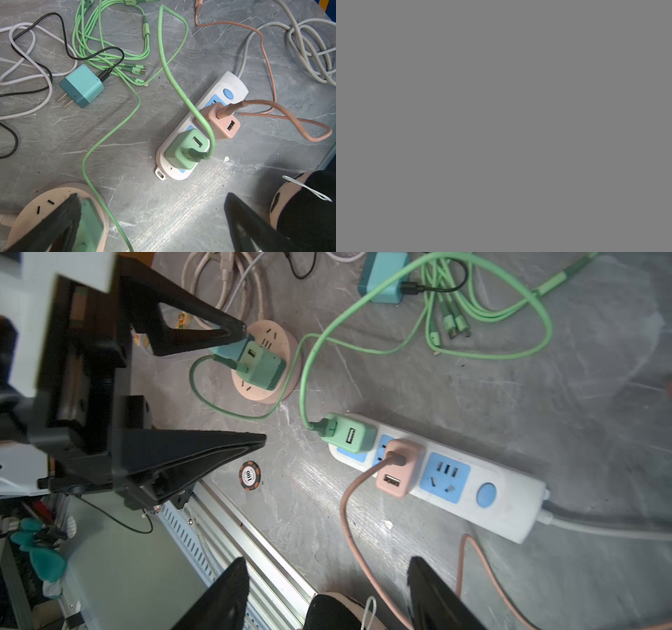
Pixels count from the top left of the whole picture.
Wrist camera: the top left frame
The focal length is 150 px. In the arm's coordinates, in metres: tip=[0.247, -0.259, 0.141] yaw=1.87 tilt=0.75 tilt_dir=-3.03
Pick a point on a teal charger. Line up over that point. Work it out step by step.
Teal charger: pixel (81, 88)
Going straight down, the gripper lands at: (137, 179)
Offset right in the image: about -0.080 m
Offset up in the image: about 0.114 m
Image right, in the arm's axes = (cos(yaw), sin(yaw)) = (cos(1.87), sin(1.87)) = (-0.295, 0.956)
Image up, in the arm's axes = (-sin(yaw), cos(yaw)) = (-0.956, -0.295)
Move = offset right * image right + offset up * image up = -0.080 * (-0.295, 0.956) + 0.114 * (-0.956, -0.295) = (-0.085, -0.110) m
Target = tip + move = (0.247, -0.259) + (-0.085, -0.110) = (0.162, -0.369) m
Length of the move = sqrt((-0.085)^2 + (-0.110)^2) = 0.139 m
Lined up to begin with (within 0.02 m)? 0.139 >= 0.02, so no
